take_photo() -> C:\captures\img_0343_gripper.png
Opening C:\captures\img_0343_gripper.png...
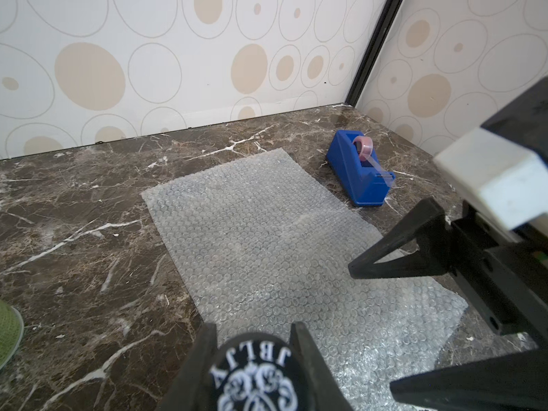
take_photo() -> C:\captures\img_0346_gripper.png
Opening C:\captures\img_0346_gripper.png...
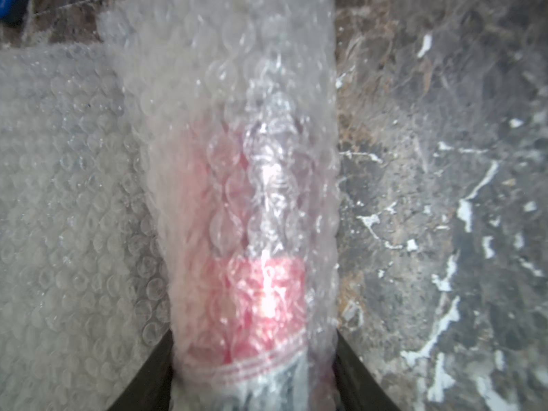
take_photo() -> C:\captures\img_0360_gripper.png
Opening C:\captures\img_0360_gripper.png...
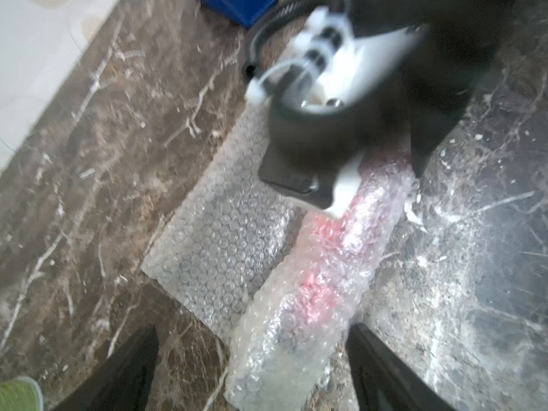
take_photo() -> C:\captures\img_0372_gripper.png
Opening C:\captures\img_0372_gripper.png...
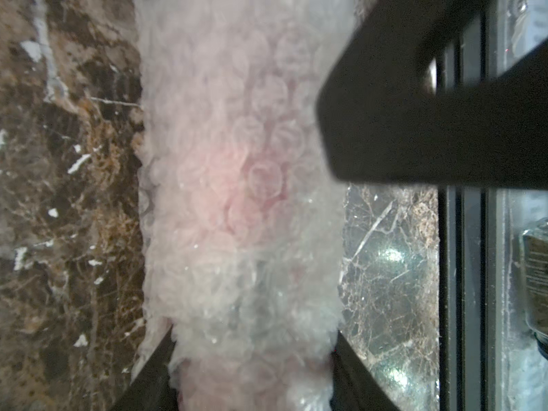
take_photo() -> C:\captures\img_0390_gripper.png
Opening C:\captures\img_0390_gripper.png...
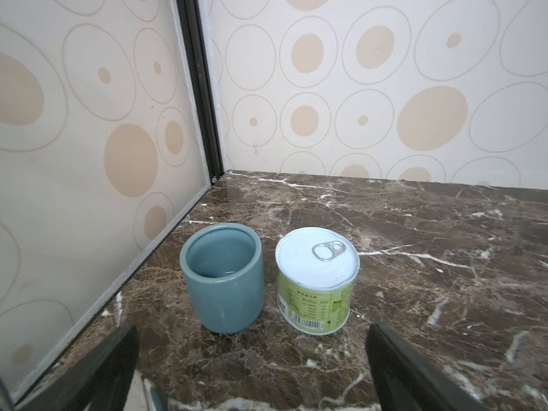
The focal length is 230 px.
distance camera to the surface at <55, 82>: 230 millimetres
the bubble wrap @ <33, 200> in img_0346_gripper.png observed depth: 120 millimetres
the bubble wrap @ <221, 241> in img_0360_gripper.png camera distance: 233 millimetres
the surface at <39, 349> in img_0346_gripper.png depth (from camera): 117 millimetres
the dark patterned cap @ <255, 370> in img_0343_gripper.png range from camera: 63 millimetres
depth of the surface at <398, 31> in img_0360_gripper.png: 115 millimetres
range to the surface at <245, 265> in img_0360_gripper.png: 222 millimetres
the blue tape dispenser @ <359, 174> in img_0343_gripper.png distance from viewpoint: 436 millimetres
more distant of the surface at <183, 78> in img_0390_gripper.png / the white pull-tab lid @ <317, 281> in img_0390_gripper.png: The surface at <183, 78> in img_0390_gripper.png
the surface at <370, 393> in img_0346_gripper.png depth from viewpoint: 65 millimetres
